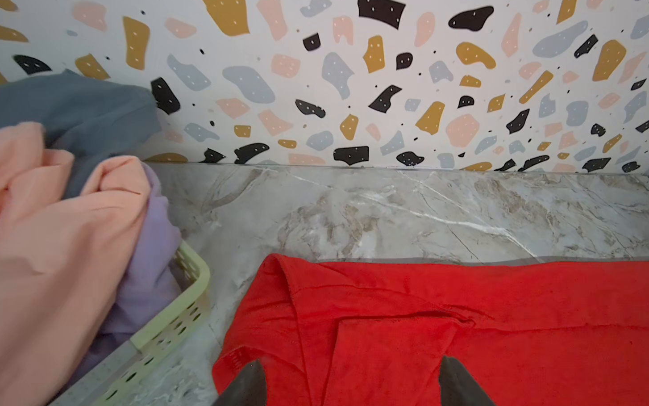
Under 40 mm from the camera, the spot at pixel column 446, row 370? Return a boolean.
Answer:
false
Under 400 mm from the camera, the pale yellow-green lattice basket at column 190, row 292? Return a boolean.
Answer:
true
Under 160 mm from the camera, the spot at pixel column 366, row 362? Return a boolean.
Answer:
false
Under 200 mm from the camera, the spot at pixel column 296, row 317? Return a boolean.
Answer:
false
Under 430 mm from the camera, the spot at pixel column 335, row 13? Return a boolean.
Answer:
true
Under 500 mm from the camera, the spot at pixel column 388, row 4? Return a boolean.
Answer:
true
